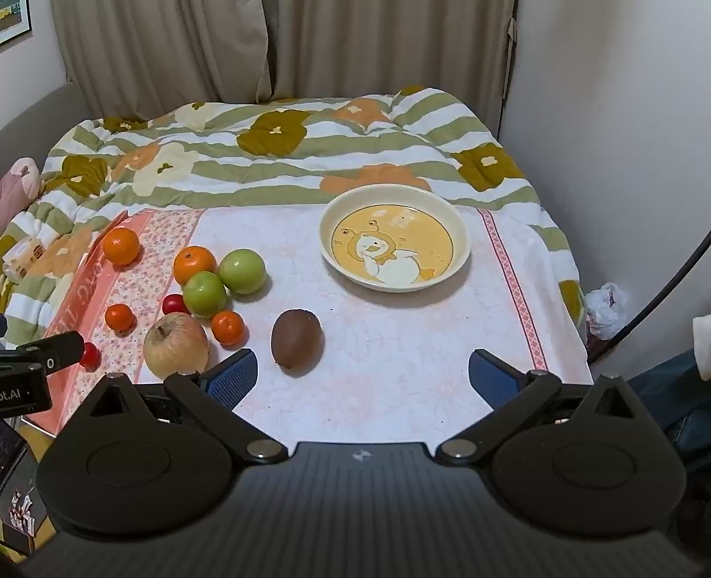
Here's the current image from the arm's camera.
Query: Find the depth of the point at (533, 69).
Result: 100.0cm
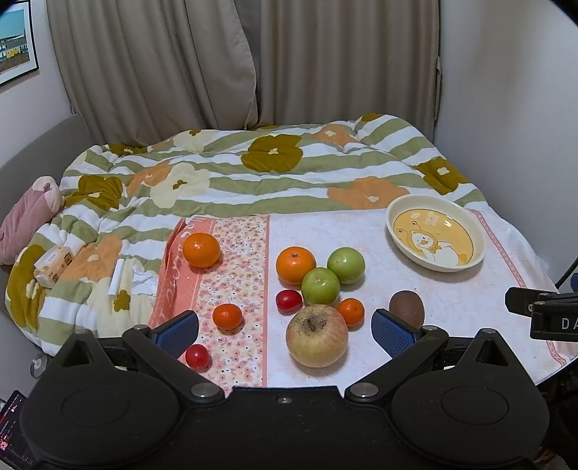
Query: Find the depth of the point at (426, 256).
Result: 41.3cm
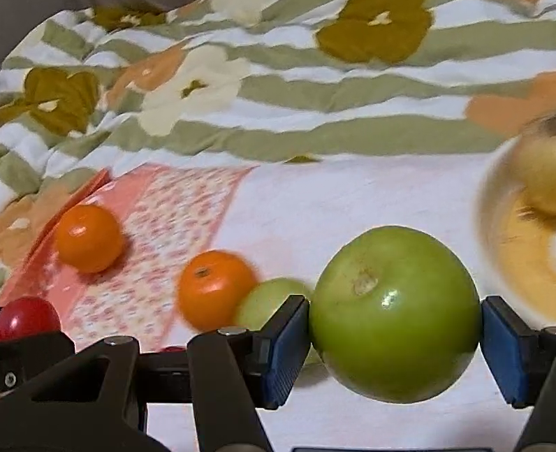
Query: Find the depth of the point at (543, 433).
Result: 6.1cm
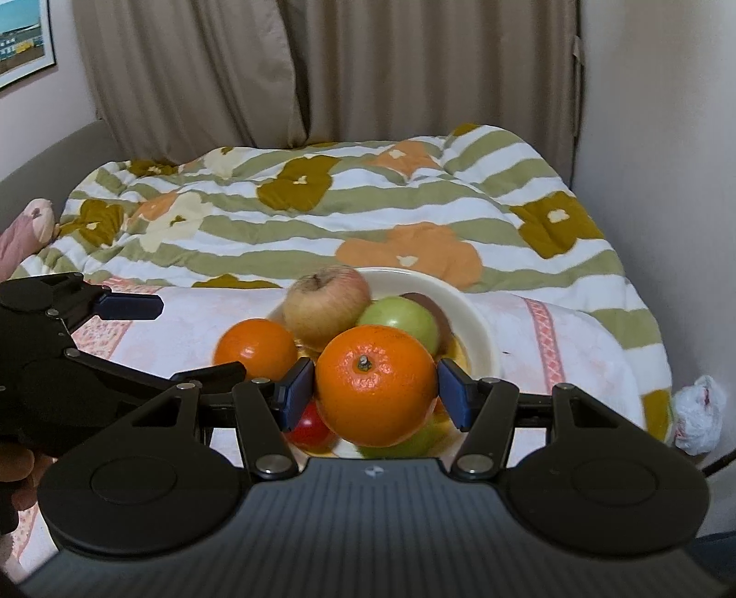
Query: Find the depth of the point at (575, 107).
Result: 99.3cm
